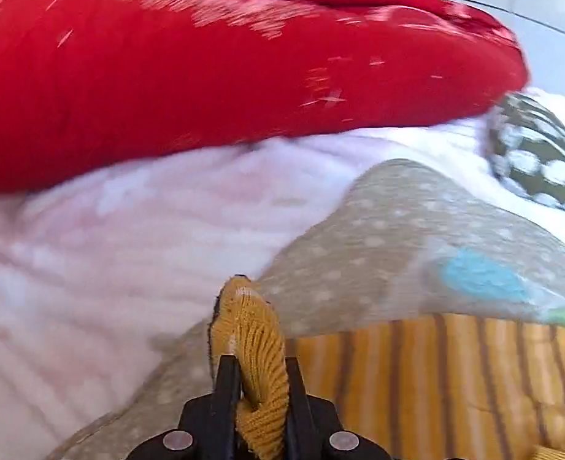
Prompt: If you measured from the camera, would the spot at column 402, row 350 or the spot at column 366, row 207 be closer?
Response: The spot at column 402, row 350

Prompt: Distance, the spot at column 221, row 154 to the spot at column 480, row 71? Round it. Say it as you would aloud.
Response: Twenty inches

Prompt: camera to the spot at column 0, row 401 distance pls
Round it. Say it as you would aloud.
Response: Eight inches

